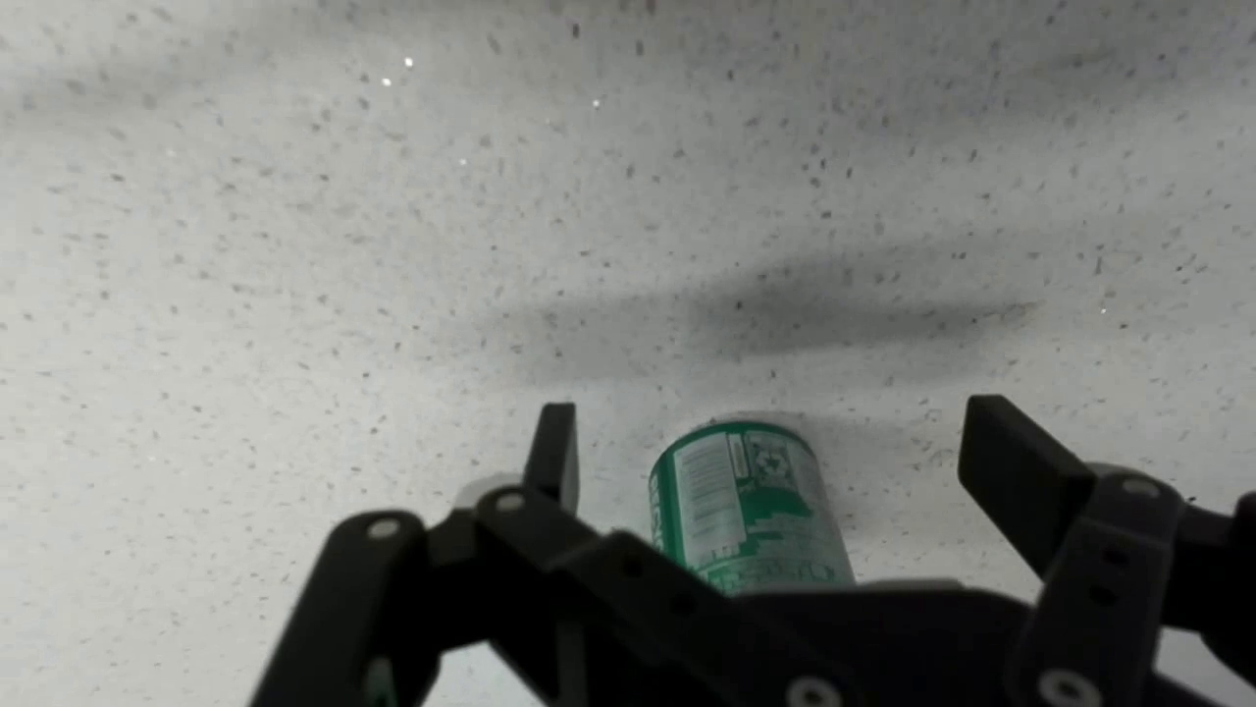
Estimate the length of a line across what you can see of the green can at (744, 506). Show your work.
Actual size ~ 5.4 cm
Edges: (649, 513), (828, 500)
Size in pixels = sqrt((828 - 649)**2 + (513 - 500)**2) = 179 px
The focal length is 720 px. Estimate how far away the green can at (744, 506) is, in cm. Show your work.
Distance = focal length * actual size / size in pixels = 720 * 5.4 / 179 = 21.7 cm
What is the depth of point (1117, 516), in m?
0.10
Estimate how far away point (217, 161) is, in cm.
16.9
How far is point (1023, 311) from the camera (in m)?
0.21
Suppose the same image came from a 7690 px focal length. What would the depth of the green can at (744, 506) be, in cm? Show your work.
Distance = focal length * actual size / size in pixels = 7690 * 5.4 / 179 = 232.0 cm
